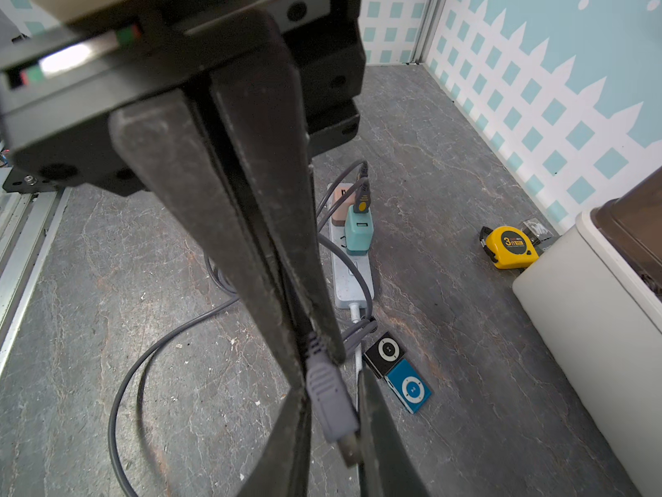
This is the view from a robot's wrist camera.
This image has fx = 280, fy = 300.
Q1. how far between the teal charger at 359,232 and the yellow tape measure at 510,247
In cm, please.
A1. 22.0

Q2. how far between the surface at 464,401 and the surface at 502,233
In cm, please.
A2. 21.5

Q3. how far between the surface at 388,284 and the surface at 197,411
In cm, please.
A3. 24.3

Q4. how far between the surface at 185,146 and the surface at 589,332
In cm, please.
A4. 36.6

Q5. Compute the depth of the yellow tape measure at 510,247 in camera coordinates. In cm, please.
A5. 37.6

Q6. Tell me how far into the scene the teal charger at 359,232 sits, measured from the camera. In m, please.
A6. 0.310

